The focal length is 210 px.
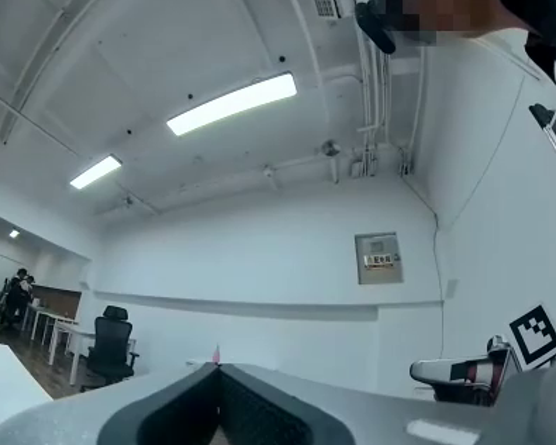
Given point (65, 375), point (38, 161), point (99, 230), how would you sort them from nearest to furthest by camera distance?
point (65, 375) < point (38, 161) < point (99, 230)

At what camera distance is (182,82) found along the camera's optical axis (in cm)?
198.0

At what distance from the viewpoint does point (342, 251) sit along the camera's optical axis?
7.777 feet

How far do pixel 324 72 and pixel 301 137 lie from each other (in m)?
0.831

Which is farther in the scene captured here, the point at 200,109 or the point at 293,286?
the point at 293,286

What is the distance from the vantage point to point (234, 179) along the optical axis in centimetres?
290.1

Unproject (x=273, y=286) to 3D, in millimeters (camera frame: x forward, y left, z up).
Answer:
(2355, 29, -718)

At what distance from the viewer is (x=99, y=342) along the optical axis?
168.1cm

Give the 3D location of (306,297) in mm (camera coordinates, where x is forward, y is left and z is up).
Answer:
(2213, -322, -785)

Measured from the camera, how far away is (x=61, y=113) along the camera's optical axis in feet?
6.106

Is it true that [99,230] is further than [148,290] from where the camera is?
Yes

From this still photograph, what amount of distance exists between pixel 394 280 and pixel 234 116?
2.444m

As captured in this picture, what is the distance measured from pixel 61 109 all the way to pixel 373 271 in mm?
4372

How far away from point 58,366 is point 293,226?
4132 millimetres

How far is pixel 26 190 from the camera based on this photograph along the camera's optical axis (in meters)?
2.120

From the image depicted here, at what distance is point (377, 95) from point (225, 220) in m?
2.312

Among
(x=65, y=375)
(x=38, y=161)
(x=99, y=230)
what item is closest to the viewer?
(x=65, y=375)

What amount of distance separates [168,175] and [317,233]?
2.369 meters

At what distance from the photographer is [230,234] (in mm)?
2844

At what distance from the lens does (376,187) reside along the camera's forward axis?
2.646 meters

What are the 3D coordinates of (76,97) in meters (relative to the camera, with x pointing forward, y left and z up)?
(1.778, 2.362, 1.762)

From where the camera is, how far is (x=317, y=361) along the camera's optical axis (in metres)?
1.916

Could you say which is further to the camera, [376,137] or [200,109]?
[376,137]
